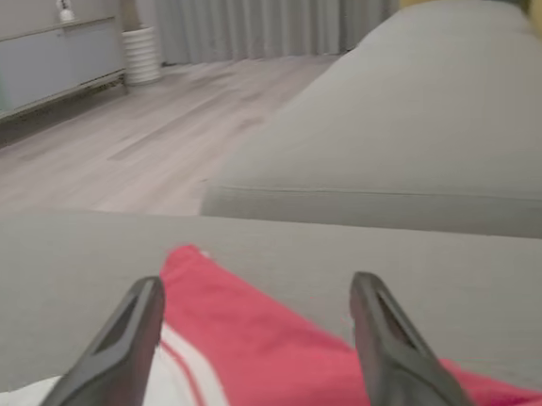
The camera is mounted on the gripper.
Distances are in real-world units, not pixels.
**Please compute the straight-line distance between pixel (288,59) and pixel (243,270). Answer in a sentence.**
The distance is about 3.55 m.

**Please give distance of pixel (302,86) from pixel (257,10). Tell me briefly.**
Just about 1.37 m.

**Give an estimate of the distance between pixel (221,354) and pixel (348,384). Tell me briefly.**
Just about 0.07 m.

